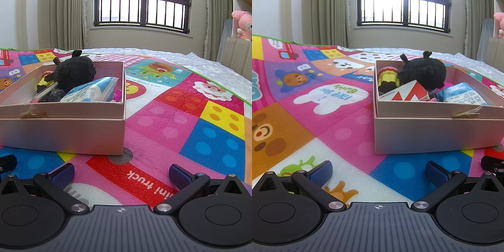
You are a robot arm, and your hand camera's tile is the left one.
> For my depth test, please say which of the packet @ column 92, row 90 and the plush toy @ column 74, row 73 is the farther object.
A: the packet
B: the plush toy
B
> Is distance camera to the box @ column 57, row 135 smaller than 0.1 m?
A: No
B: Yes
A
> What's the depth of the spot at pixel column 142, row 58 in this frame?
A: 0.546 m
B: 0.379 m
A
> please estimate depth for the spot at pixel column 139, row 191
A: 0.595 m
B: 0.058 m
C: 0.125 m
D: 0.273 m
C
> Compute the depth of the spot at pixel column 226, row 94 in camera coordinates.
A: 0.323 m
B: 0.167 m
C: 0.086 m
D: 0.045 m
A
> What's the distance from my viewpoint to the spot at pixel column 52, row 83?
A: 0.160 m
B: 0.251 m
B
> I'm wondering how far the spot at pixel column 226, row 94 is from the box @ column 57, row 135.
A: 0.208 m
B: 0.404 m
B
